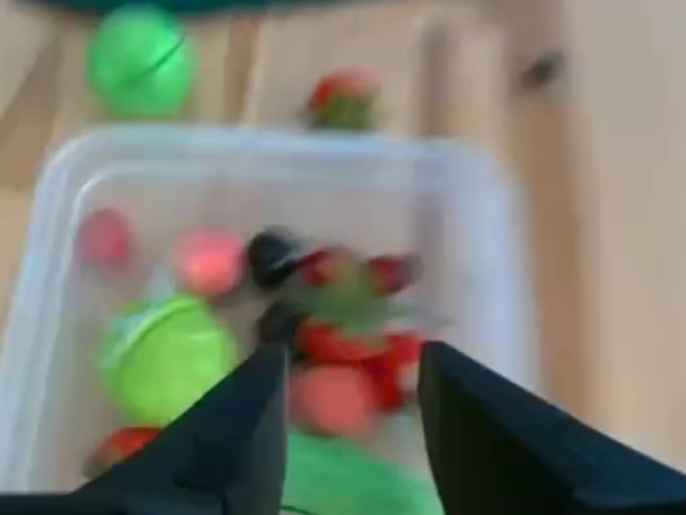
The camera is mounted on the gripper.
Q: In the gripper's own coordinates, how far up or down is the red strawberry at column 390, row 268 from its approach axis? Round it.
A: 4 cm down
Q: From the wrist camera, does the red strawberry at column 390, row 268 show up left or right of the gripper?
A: right
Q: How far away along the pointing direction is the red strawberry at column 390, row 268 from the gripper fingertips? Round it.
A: 15 cm
